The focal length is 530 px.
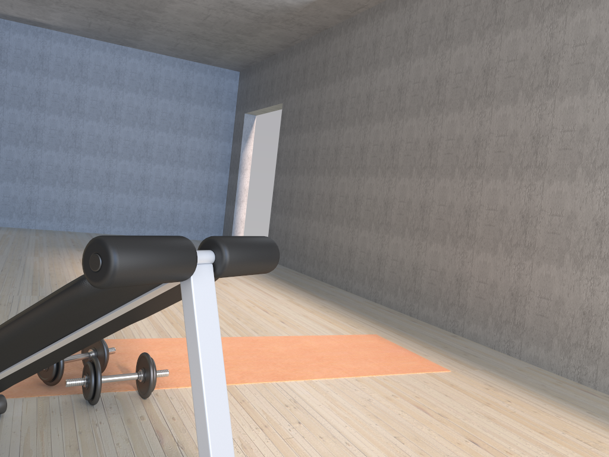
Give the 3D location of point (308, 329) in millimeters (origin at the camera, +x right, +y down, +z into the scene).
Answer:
(25, 660, 3433)

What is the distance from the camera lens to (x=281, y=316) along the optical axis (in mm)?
3720

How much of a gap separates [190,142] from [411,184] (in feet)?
15.8

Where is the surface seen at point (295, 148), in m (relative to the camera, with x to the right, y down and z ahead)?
(-0.10, -0.97, 6.41)

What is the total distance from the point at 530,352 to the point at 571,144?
1.27 m

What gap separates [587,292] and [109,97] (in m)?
6.87

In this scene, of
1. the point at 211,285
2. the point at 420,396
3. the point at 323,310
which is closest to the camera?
the point at 211,285

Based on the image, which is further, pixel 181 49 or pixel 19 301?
pixel 181 49

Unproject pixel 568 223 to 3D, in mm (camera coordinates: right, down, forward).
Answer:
(1531, -29, 3054)

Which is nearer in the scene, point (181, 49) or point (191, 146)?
point (181, 49)

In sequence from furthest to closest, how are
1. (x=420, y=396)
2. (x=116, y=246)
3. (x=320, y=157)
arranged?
(x=320, y=157), (x=420, y=396), (x=116, y=246)

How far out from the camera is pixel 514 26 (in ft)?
11.6

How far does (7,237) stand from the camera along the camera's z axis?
6262 mm

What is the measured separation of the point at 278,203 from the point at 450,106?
316 centimetres

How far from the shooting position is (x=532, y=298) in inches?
127

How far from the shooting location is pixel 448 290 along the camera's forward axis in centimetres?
389

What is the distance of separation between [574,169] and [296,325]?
195 cm

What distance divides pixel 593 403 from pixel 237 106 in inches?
275

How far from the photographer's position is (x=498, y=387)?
269cm

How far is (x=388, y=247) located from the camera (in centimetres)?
458

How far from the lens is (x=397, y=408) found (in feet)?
7.38

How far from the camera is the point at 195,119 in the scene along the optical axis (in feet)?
27.1

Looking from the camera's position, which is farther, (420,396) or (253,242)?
(420,396)
